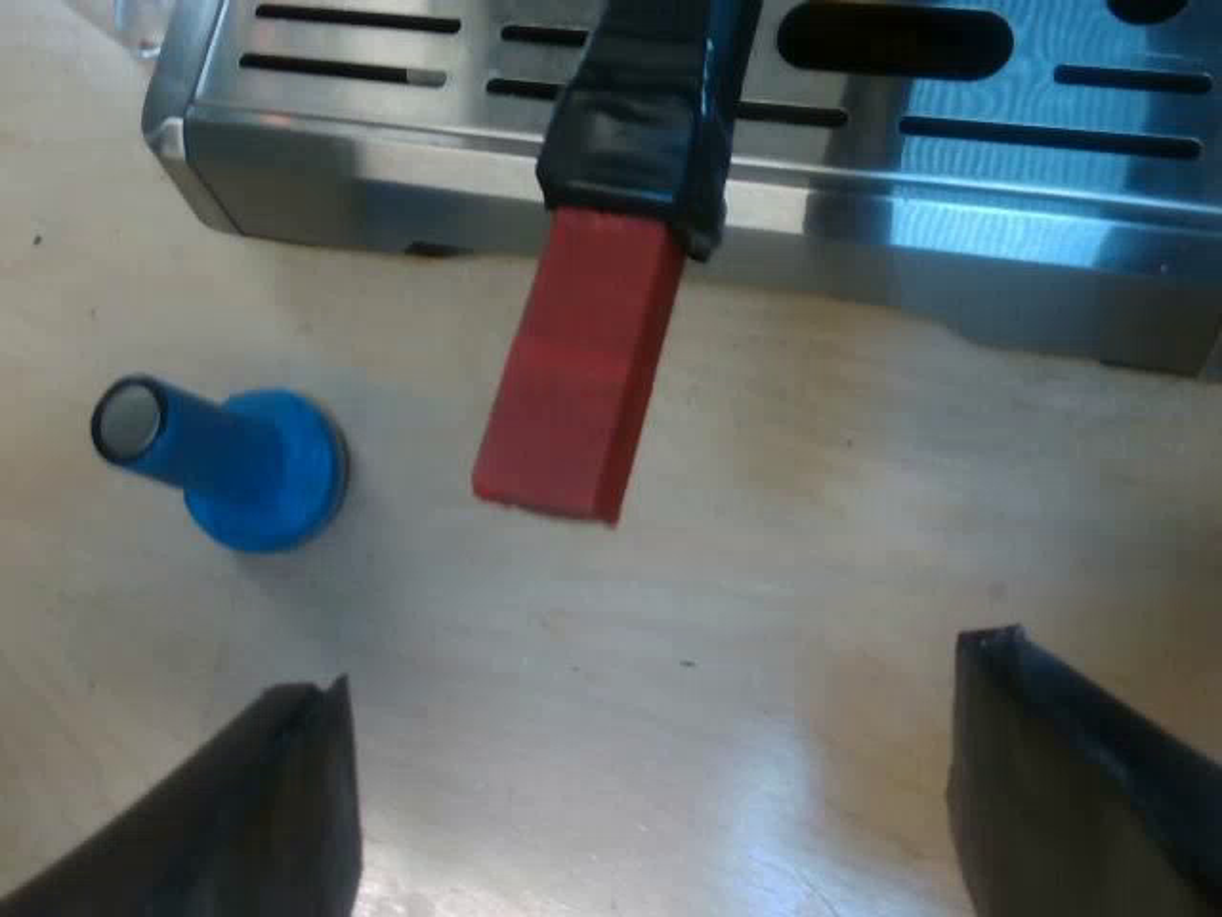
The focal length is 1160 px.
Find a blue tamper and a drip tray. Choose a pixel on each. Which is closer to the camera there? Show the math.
Blue tamper: pixel (239, 459), depth ≈ 33.6 cm
Drip tray: pixel (955, 191), depth ≈ 27.7 cm
Compare the depths: 27.7 < 33.6
Closer: drip tray
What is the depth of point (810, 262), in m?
0.30
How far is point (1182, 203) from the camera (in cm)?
26.1
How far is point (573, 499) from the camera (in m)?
0.17
